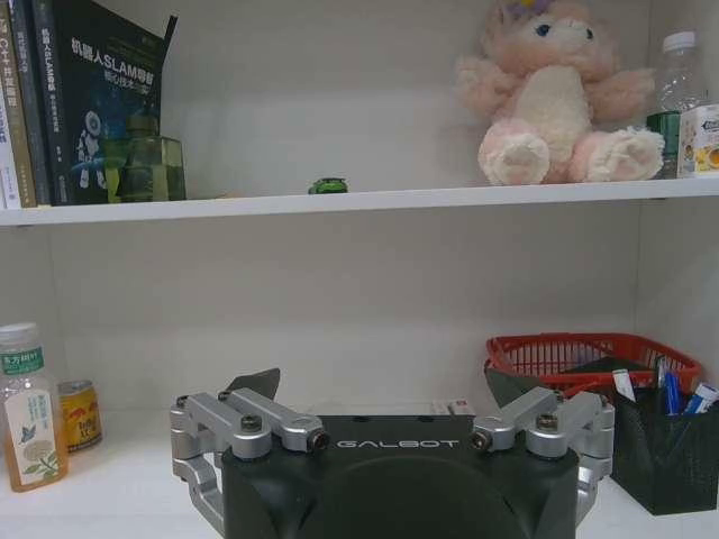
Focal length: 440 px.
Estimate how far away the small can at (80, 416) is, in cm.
62.8
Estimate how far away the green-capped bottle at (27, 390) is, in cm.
55.9
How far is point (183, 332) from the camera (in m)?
0.749
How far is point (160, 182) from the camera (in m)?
0.585
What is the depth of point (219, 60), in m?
0.680
